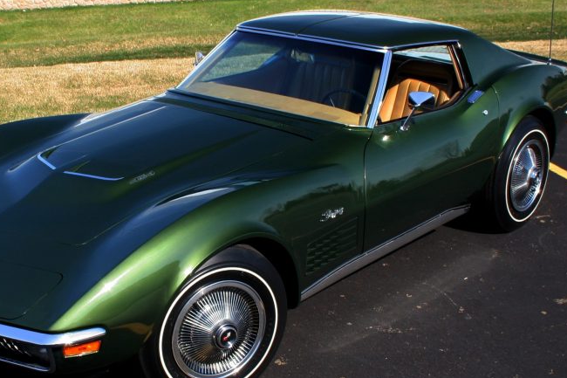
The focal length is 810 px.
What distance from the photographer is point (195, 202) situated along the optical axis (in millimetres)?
3603

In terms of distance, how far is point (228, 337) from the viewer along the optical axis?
3.58 meters

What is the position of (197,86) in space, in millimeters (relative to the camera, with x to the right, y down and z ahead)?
(-550, -654, 5164)

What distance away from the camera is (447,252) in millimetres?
5252

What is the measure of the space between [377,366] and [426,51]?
6.96 feet

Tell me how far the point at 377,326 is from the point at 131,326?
5.23ft

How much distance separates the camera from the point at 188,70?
35.9ft

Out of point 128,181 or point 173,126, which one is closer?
point 128,181

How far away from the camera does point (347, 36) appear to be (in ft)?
16.0

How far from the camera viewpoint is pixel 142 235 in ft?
11.2

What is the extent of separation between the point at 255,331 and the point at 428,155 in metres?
1.56

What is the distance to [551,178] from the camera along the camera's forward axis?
6.60 metres

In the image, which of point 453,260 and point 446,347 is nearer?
point 446,347

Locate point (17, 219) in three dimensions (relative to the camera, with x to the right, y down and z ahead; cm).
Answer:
(-122, 14, 367)

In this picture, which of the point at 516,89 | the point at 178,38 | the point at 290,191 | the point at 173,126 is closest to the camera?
the point at 290,191

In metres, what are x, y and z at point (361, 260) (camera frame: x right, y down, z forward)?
(0.41, 0.38, 4.36)

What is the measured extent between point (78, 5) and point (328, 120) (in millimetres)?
18365

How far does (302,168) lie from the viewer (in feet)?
13.3

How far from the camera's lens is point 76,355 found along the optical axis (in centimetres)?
310

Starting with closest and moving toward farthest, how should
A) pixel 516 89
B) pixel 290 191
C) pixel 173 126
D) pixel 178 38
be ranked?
pixel 290 191
pixel 173 126
pixel 516 89
pixel 178 38

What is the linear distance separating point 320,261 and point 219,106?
1304 mm

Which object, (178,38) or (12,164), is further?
(178,38)

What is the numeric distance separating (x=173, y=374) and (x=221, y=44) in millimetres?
2556
